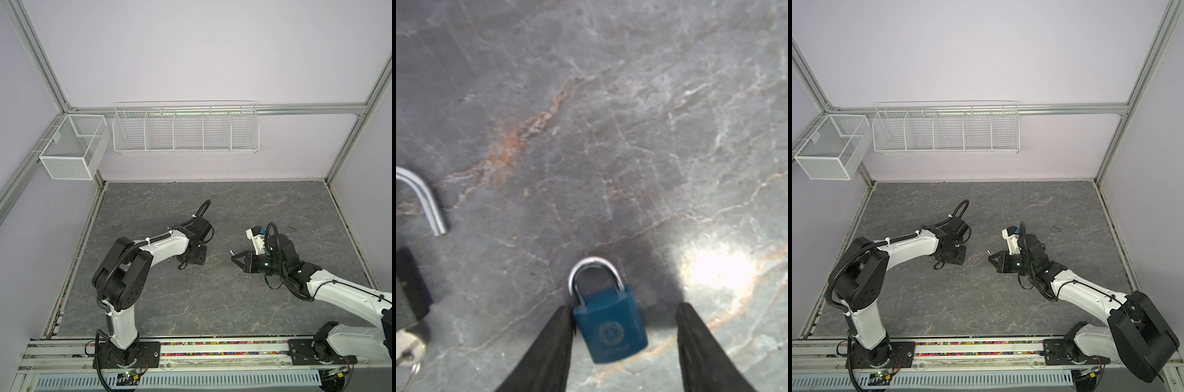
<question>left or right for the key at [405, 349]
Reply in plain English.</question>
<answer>From what I can see, left.</answer>
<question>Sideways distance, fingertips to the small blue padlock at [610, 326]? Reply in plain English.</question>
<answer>0.3 cm to the left, more or less.</answer>
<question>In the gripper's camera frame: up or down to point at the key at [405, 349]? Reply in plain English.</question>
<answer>Head down to aim at the key at [405, 349].</answer>
